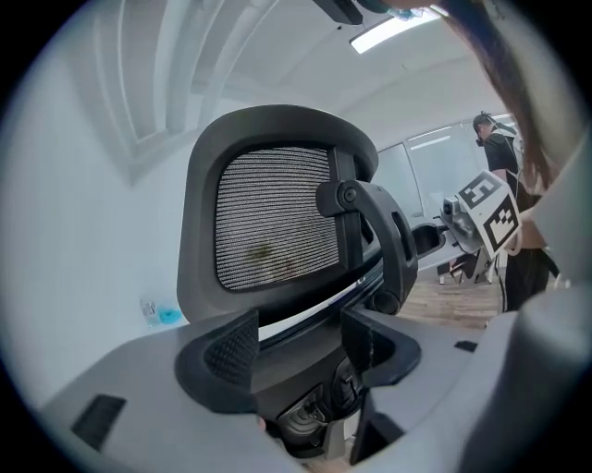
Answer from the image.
- How far does the point at (x=276, y=221) lie from the point of view of this shot, in cm? Reply in plain English.
- The point at (x=276, y=221) lies at roughly 11.1 cm from the camera.
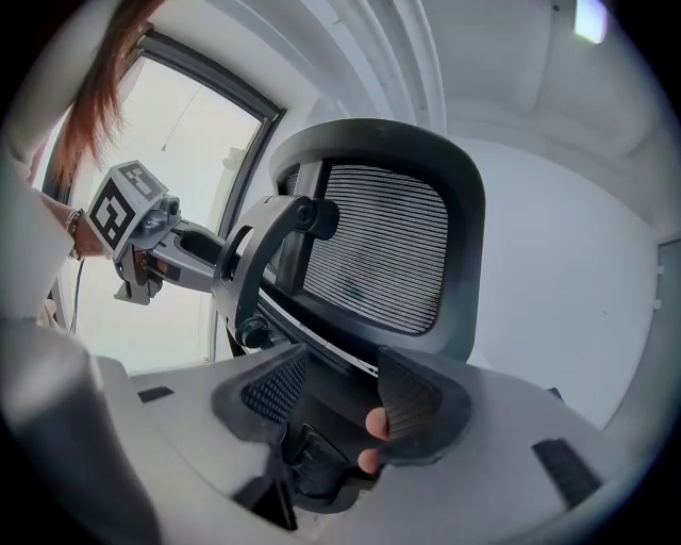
- How far does the point at (x=435, y=152) lie from the point of view of this shot, in cm? Reply in plain English.
- The point at (x=435, y=152) lies at roughly 8.5 cm from the camera.
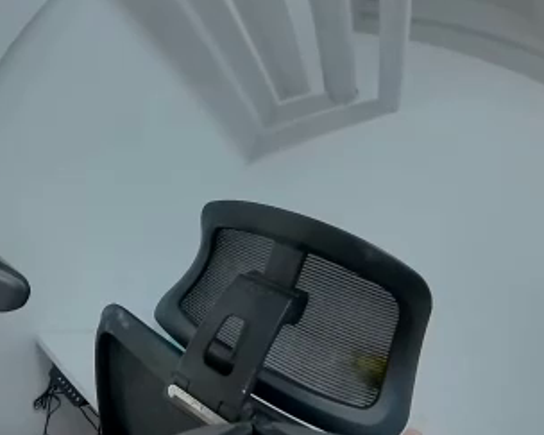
- How far does the point at (x=466, y=434) lie from the point of view of this shot, in cm? Reply in plain English.
- The point at (x=466, y=434) lies at roughly 53.6 cm from the camera.
